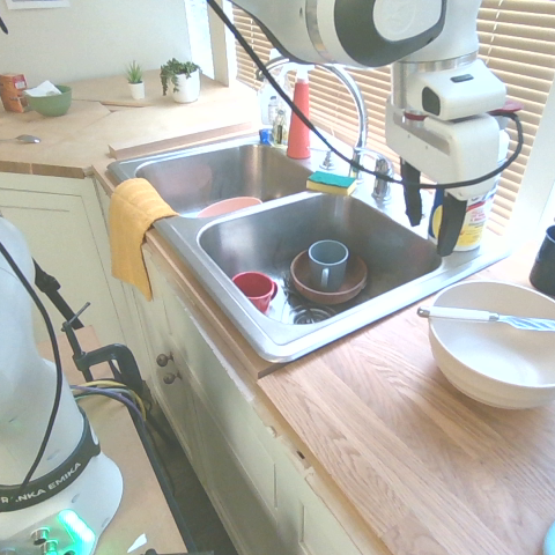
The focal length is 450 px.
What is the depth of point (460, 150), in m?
0.43
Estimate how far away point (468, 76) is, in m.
0.43
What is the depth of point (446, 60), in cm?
43.1
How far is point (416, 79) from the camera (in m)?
0.44
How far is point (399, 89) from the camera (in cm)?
47.1
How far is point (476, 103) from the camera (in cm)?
41.3
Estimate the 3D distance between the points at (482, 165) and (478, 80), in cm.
7.9
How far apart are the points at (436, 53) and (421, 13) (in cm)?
6.1
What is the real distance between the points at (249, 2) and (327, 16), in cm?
9.8
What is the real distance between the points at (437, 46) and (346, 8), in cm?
11.3
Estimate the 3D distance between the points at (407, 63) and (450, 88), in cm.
5.6
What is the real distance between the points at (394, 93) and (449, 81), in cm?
6.8
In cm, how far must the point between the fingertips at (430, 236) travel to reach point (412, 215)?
4.3
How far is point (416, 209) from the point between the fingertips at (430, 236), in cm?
4.5
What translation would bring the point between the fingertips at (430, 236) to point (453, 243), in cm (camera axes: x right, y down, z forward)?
1.2, 1.3, -4.9
